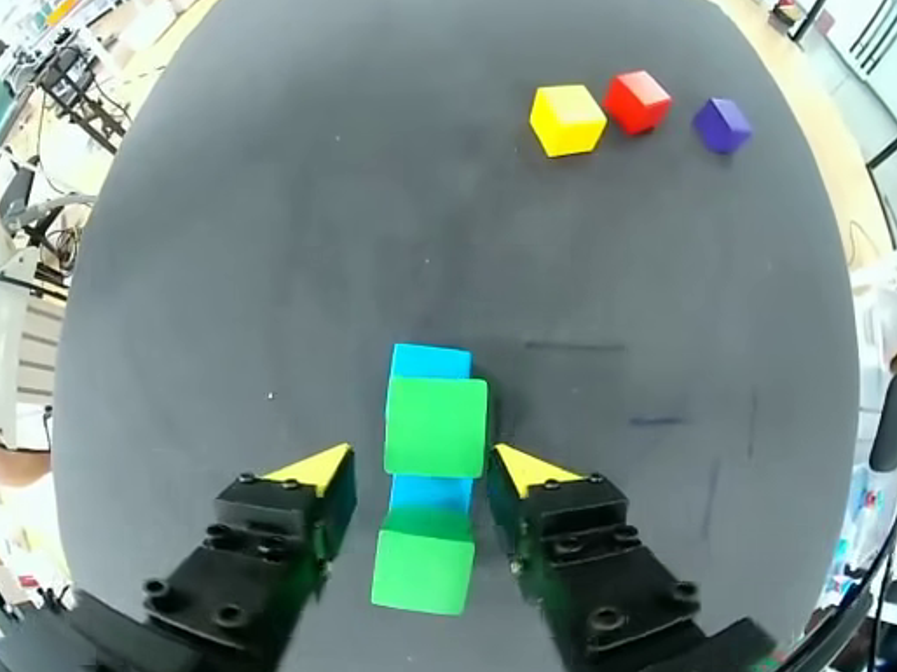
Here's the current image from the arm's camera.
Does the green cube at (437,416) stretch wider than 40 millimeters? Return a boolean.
false
